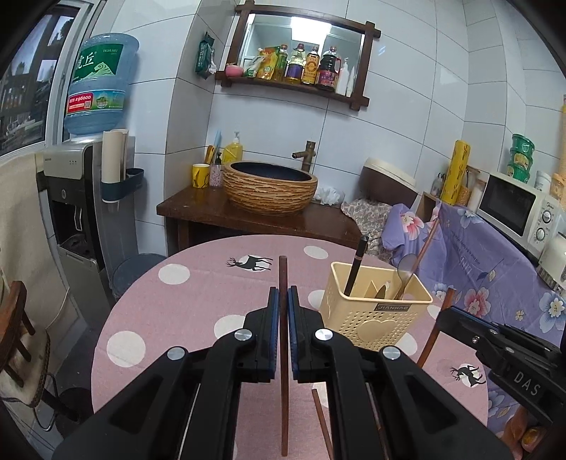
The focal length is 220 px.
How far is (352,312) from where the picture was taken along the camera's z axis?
229 mm

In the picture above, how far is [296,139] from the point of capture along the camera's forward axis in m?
1.012

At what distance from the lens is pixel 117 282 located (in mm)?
633

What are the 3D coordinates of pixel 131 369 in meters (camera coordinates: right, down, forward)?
(-0.214, 0.186, 0.206)

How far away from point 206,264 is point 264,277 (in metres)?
0.135

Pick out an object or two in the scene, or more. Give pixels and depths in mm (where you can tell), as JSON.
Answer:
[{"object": "water dispenser", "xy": [78, 212]}, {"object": "round pink table", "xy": [184, 318], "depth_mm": 322}, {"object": "black-handled utensil", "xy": [357, 265], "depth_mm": 190}, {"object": "cream perforated utensil basket", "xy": [374, 314], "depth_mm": 232}, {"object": "flowered purple cloth", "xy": [470, 255]}, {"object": "woven basin", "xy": [270, 193], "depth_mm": 704}]

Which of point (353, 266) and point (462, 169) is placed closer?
point (353, 266)

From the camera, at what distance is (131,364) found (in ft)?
0.700

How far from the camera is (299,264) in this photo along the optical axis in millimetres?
539

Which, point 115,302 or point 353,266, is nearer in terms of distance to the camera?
point 353,266

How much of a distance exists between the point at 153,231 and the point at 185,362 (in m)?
0.925

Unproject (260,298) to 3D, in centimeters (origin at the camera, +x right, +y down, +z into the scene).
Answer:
(-4.5, 11.7, 40.9)

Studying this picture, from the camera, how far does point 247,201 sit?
74.0cm

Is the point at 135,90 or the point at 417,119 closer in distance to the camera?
the point at 135,90

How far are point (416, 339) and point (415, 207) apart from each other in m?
1.033

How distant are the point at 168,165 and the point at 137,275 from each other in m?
0.448

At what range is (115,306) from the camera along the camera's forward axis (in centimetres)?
28.9

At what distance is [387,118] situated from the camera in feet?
3.049
